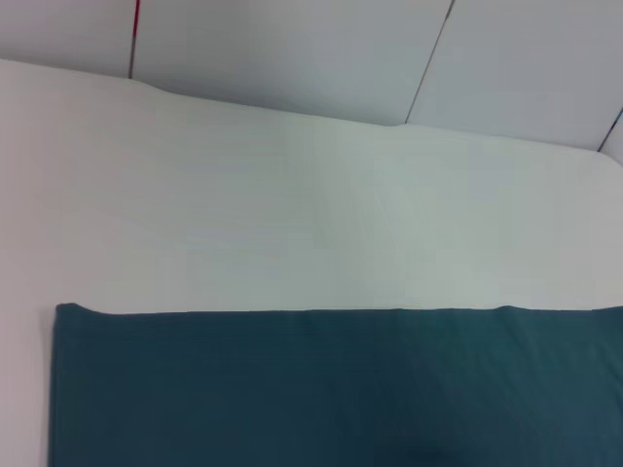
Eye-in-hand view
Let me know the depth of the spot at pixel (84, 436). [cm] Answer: 33.5 centimeters
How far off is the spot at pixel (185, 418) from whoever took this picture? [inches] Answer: 14.3 inches
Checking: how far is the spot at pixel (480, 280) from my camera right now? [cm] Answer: 58.6 centimeters
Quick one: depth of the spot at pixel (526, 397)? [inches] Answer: 18.2 inches
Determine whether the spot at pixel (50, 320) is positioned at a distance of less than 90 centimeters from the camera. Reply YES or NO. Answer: YES
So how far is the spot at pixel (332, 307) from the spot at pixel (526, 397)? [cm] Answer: 16.4 centimeters
